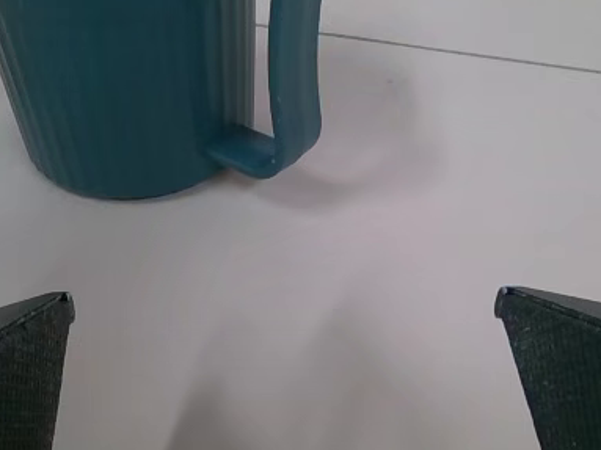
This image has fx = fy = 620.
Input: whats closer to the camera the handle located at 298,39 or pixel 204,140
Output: Going with the handle located at 298,39.
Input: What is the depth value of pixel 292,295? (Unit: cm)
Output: 16.1 centimetres.
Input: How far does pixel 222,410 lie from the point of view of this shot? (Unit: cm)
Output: About 13.5 centimetres from the camera.
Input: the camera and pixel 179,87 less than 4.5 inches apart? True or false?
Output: False
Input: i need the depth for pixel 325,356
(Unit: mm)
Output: About 147 millimetres.
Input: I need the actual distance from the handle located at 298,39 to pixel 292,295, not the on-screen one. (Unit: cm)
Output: Somewhere around 6.4 centimetres.
